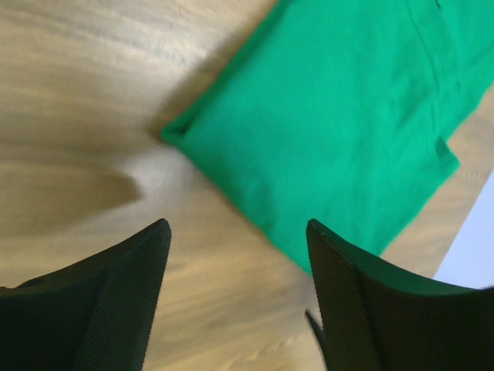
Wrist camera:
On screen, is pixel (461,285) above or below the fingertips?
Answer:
Pixel (461,285) appears below the fingertips in the picture.
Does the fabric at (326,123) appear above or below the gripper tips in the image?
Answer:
The fabric at (326,123) appears above the gripper tips in the image.
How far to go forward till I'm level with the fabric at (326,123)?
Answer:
The fabric at (326,123) is 87 mm ahead.
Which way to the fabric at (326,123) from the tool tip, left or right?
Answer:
Right!
